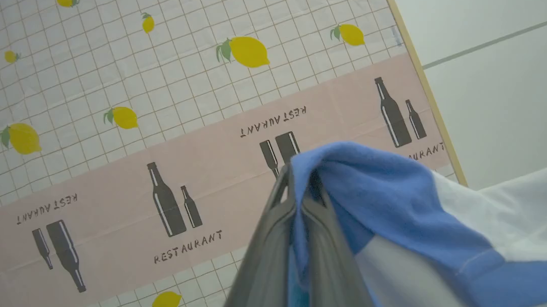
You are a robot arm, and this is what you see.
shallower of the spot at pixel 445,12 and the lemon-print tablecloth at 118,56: lemon-print tablecloth at 118,56
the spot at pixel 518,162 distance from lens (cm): 74
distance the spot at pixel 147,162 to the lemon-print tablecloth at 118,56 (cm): 27
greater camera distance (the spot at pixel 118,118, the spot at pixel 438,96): spot at pixel 438,96
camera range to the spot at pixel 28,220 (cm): 60
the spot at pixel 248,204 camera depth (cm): 60
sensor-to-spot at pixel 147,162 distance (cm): 60
